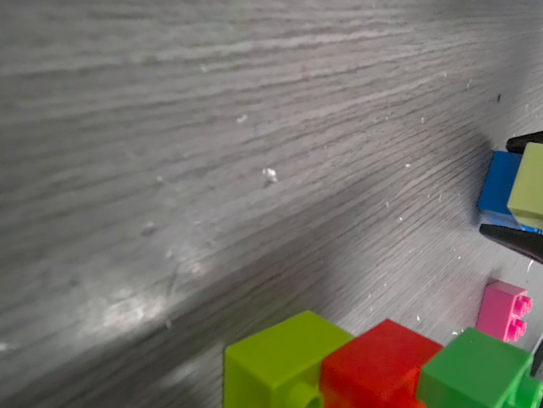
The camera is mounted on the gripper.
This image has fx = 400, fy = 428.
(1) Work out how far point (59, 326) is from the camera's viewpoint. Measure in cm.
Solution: 7.3 cm
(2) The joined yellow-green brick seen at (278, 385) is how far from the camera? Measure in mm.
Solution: 86 mm
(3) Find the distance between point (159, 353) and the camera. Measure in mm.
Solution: 88 mm
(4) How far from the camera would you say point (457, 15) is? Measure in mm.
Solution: 141 mm
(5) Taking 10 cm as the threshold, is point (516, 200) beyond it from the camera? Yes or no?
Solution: Yes
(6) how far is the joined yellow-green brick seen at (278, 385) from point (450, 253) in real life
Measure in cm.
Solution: 13.7 cm
